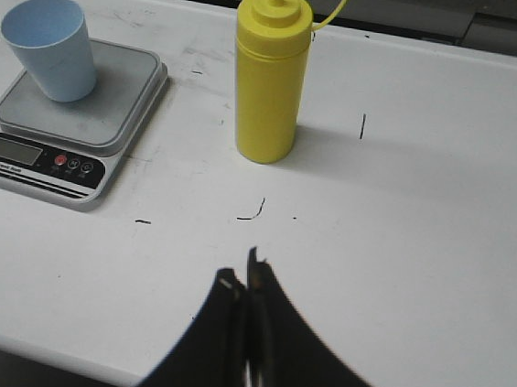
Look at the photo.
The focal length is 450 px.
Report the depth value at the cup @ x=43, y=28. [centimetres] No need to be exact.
45
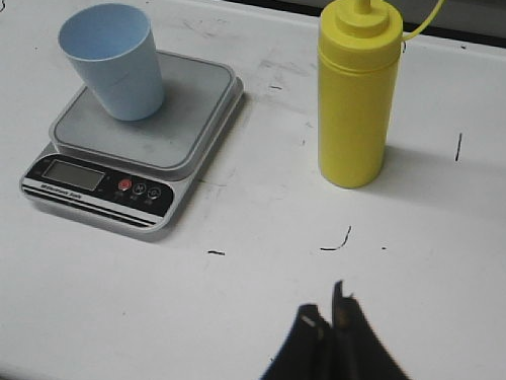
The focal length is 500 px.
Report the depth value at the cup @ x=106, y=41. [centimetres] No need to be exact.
45
